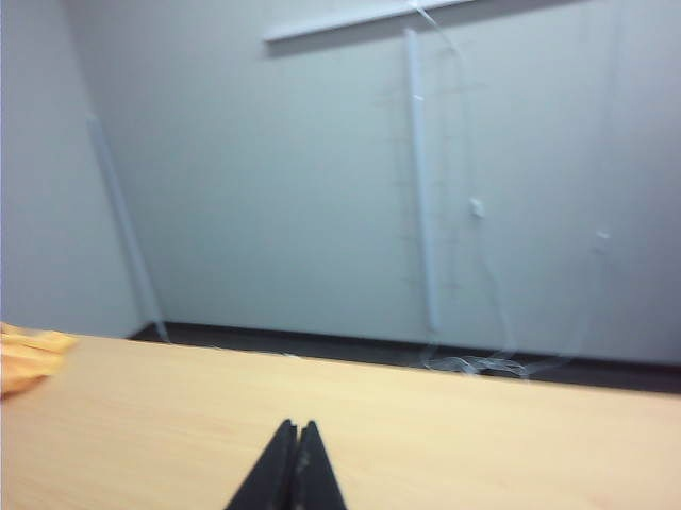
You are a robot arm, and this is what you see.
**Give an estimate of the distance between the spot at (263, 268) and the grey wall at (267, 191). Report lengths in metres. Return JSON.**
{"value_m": 0.41}

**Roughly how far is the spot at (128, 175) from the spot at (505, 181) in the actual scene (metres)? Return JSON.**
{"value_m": 1.86}

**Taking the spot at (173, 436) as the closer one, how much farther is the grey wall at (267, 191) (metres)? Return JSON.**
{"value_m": 1.54}

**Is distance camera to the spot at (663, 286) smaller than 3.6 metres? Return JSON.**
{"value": true}

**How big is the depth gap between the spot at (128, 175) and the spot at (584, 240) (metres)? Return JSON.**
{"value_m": 0.70}

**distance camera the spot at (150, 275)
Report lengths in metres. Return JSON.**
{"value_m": 2.74}

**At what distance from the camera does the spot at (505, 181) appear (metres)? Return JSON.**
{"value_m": 1.82}

